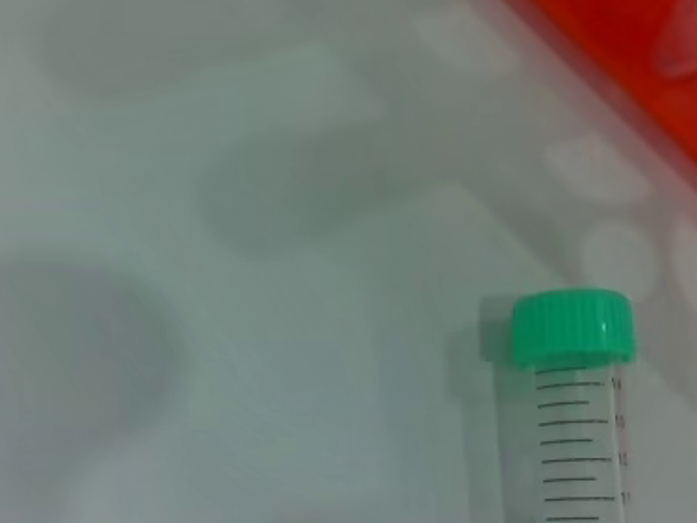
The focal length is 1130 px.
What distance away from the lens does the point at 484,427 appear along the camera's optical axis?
0.644 ft

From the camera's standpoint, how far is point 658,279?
21.7cm

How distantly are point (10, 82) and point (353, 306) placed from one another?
0.07 meters

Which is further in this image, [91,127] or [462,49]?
[462,49]

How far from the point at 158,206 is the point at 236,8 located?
0.04 m

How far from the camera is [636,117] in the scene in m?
0.23

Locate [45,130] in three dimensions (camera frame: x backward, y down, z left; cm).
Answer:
(-18.7, -2.2, 5.0)

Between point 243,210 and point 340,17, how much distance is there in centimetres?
4.4

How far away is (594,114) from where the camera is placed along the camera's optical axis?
8.76 inches

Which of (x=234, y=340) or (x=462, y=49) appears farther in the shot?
(x=462, y=49)

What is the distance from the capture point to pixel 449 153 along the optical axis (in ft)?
0.69

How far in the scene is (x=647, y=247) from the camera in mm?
218

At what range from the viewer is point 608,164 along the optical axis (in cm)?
22.1

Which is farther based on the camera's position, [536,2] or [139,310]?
[536,2]

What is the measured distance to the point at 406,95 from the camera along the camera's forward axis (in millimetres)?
211

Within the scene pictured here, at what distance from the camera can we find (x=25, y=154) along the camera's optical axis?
0.18 meters

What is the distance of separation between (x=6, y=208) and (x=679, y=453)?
0.412 feet

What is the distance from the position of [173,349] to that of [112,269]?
1.6 cm

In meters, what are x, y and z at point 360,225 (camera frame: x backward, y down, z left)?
(-0.200, -0.006, -0.002)

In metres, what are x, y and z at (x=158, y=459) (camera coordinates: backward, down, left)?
(-0.178, 0.031, 0.030)
